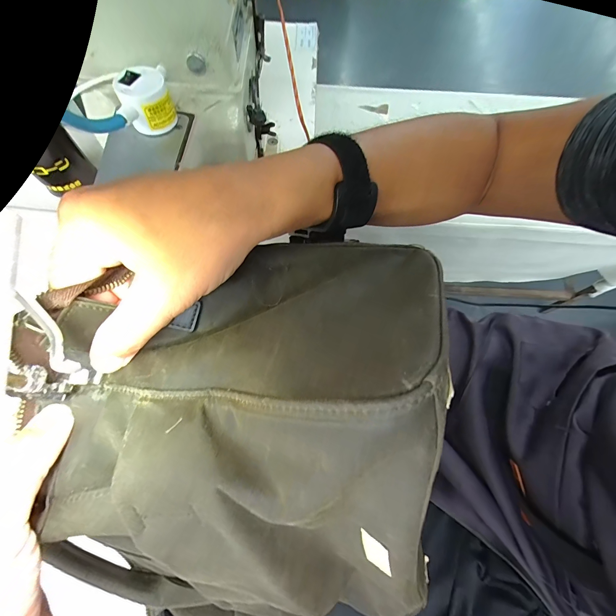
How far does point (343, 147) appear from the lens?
18.4 cm

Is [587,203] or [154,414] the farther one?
[587,203]

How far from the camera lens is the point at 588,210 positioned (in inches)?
8.38

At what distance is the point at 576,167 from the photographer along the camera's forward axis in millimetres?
206

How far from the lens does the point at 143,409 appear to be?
14.5 centimetres

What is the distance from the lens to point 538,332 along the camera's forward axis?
446 millimetres

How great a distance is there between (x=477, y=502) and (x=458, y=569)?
7.3 centimetres

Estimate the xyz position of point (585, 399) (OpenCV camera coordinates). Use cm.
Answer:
(30.6, 10.1, 32.5)

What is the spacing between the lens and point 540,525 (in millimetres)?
304

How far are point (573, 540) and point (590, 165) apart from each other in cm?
33.8

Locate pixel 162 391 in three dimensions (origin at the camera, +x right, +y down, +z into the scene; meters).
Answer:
(-0.073, 0.042, 0.149)

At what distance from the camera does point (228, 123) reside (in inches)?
10.50

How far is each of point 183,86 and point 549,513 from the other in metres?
0.539

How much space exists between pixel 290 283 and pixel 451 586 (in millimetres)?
387

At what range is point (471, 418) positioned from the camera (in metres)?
0.391

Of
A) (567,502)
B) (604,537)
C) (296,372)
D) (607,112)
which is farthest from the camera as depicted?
(567,502)

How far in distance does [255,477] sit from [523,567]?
0.393 m

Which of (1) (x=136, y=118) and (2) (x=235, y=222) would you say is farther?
(1) (x=136, y=118)

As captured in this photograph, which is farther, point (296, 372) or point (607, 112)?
point (607, 112)

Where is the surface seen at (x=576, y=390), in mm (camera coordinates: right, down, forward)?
(310, 95, 340)

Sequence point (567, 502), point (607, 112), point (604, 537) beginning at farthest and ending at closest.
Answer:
point (567, 502)
point (604, 537)
point (607, 112)

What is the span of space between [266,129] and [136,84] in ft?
0.529

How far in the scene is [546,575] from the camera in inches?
12.27
